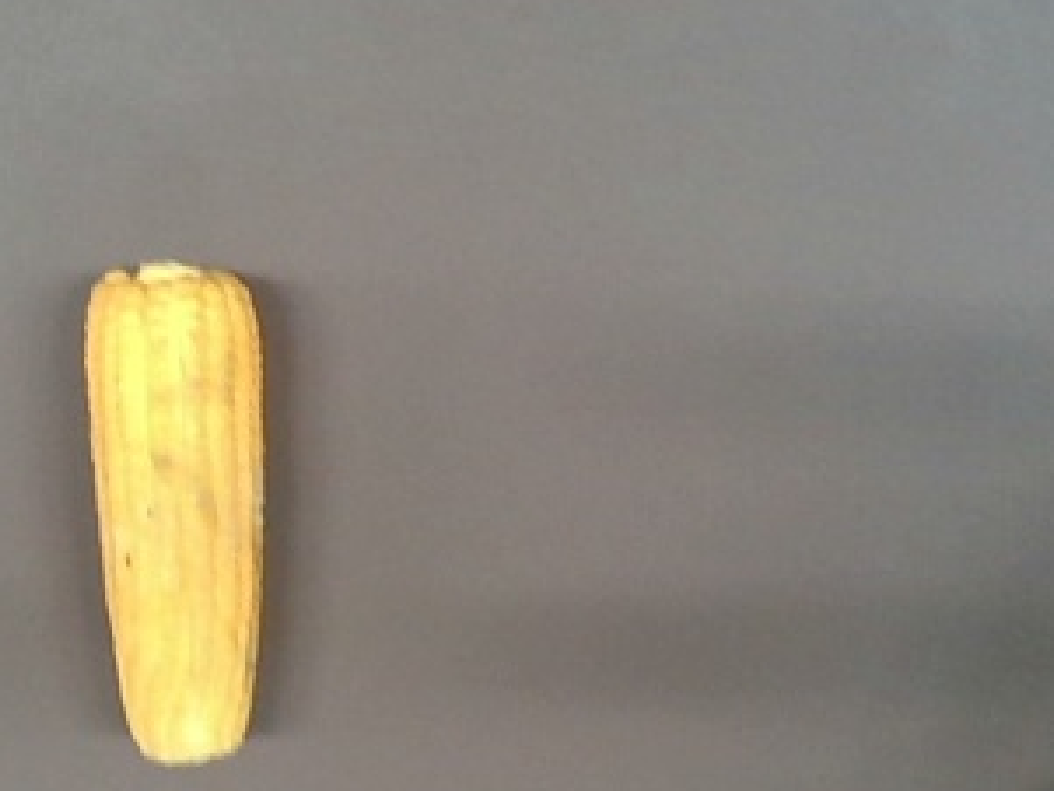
Question: Does the width of the corn located at column 173, row 509 exceed 2 centimeters? Write 1 for yes and 0 for no.
Answer: 1

Question: What's the end-to-end length of the corn located at column 173, row 509 (cm)?
Answer: 15.5 centimeters.

